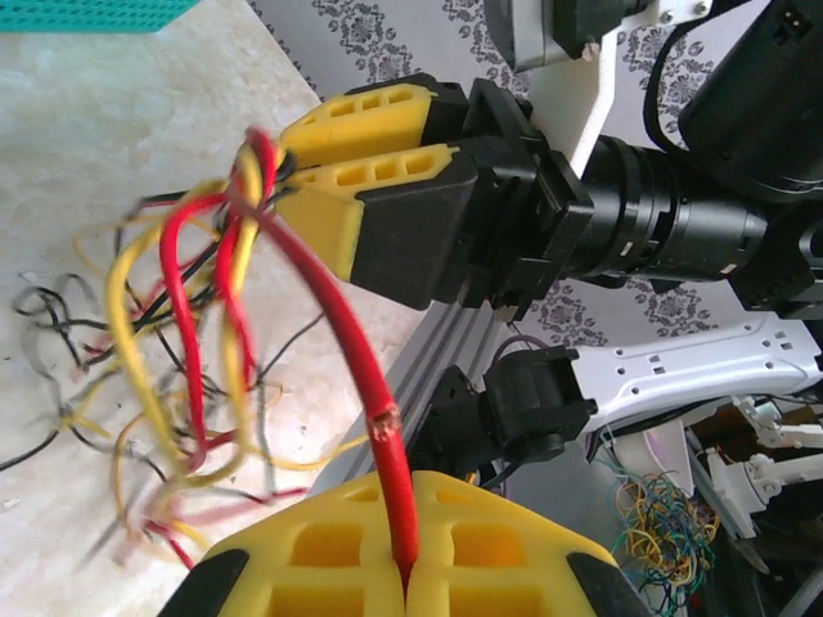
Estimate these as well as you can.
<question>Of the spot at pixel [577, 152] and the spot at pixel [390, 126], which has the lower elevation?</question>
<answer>The spot at pixel [390, 126].</answer>
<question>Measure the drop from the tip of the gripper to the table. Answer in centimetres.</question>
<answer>23.0 centimeters.</answer>
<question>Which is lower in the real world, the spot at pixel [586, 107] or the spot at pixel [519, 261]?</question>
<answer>The spot at pixel [519, 261].</answer>
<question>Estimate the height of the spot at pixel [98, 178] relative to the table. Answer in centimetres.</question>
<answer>0.0 centimeters.</answer>
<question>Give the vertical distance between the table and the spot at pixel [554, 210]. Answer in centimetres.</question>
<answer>25.8 centimeters.</answer>
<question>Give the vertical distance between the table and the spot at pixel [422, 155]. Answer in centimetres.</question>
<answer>23.1 centimeters.</answer>
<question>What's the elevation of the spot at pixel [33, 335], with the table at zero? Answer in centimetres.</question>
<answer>0.0 centimeters.</answer>
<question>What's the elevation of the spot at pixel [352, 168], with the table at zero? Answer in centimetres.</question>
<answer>21.2 centimeters.</answer>
